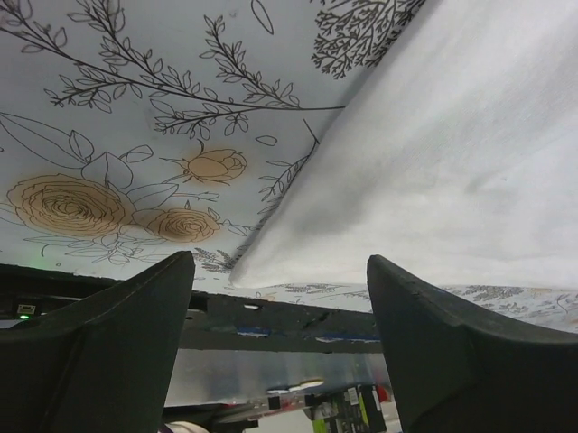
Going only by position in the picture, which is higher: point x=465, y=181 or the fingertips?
Point x=465, y=181.
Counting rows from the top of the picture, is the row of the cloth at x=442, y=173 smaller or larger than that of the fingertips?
Smaller.
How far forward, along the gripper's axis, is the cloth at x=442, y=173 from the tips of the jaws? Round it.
Around 2 centimeters.
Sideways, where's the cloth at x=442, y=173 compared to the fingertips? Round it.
7 centimeters right.
